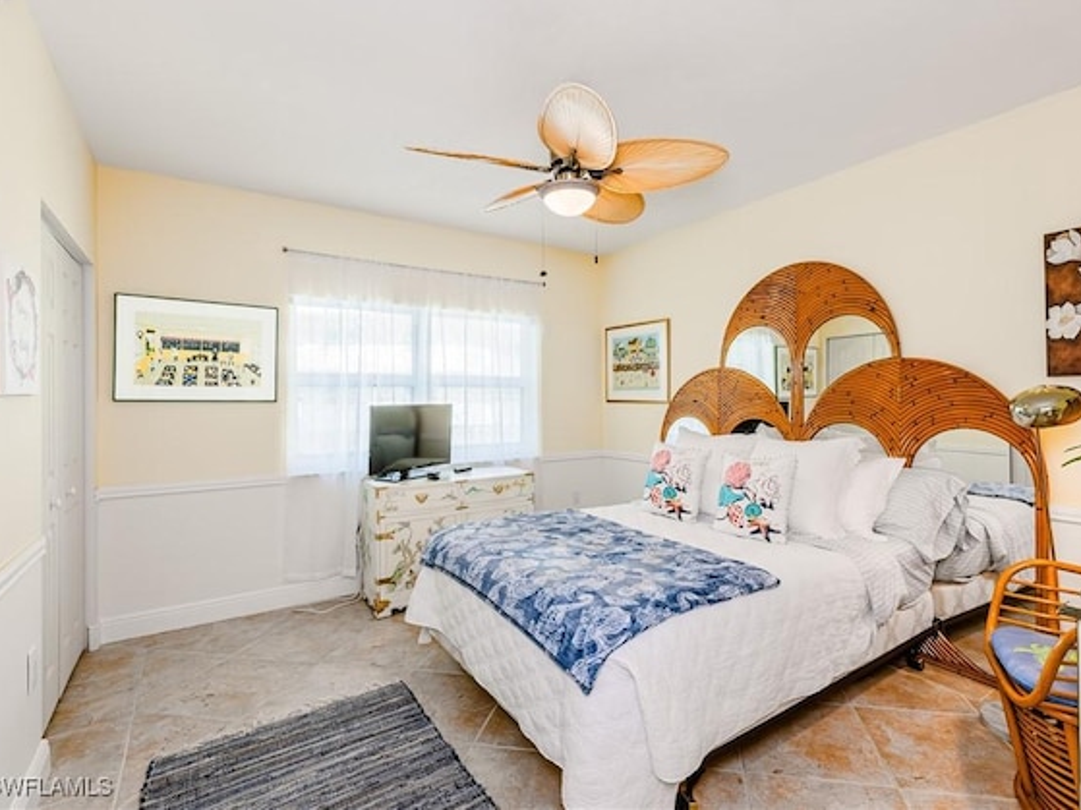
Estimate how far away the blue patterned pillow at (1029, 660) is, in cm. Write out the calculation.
Endpoints: (990, 646), (1078, 676)
Real size ~ 30.4 cm
Apparent size = sqrt((1078 - 990)**2 + (676 - 646)**2) = 93 px
Focal length ~ 560 px
Depth = focal length * real size / apparent size = 560 * 30.4 / 93 = 183.1 cm
